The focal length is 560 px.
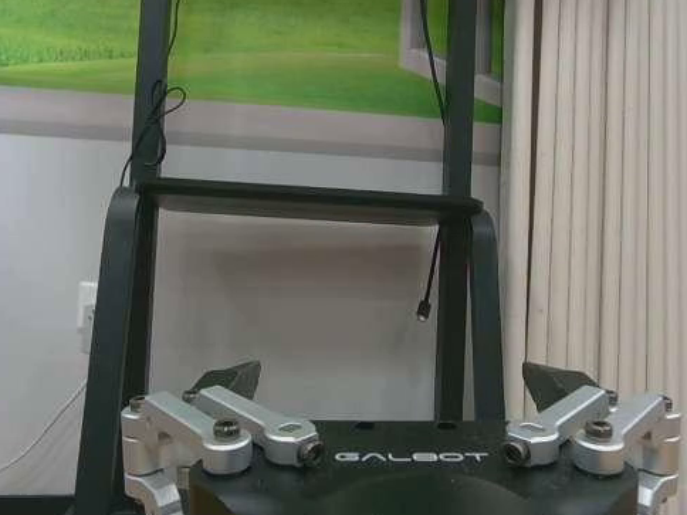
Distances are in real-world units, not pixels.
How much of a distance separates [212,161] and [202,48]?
0.677 feet

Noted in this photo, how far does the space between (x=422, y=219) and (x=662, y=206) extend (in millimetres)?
440

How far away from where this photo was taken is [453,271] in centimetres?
94.3

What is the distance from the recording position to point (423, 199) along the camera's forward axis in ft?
2.492

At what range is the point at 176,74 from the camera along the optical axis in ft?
3.316

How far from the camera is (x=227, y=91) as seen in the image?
1.020m

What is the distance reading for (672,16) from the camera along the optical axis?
0.963 meters

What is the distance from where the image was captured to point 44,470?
985mm

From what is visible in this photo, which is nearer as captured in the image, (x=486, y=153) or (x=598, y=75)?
(x=598, y=75)

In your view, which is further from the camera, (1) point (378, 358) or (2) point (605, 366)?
(1) point (378, 358)

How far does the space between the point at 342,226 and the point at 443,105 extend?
0.291 m

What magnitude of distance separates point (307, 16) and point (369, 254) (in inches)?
18.22

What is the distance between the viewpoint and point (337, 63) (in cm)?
104.0

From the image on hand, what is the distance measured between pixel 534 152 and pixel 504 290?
0.245m

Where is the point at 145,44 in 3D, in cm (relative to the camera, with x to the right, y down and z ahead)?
(-30.8, -33.3, 87.1)

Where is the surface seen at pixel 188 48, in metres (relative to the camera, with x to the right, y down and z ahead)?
(-0.282, -0.380, 1.013)

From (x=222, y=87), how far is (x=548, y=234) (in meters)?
0.639

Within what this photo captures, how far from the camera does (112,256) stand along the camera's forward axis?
29.19 inches

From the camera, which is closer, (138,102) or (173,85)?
(138,102)

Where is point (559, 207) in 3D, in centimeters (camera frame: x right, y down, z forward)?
(37.0, -8.5, 93.3)

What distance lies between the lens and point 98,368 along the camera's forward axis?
0.713 m
